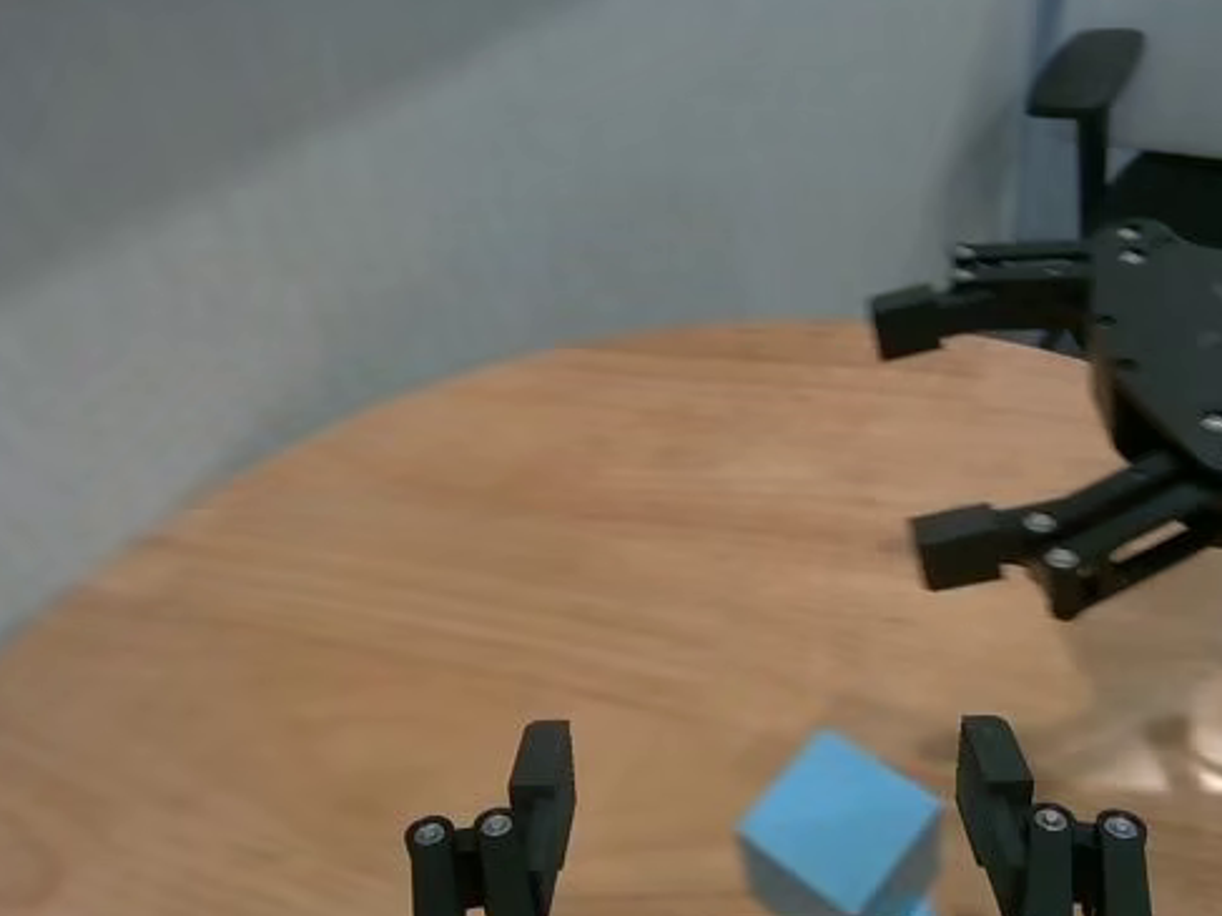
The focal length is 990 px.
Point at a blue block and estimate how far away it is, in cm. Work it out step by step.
Pixel: (841, 834)
Endpoints: (770, 785), (915, 906)
Span in pixels = √((915 - 770)² + (906 - 785)²) = 189 px
True span ≈ 4.0 cm
Distance = focal length · true span / span in pixels = 990 · 4.0 / 189 = 21.0 cm
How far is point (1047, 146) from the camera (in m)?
1.275
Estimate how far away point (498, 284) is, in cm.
57.6
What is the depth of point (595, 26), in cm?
58.0
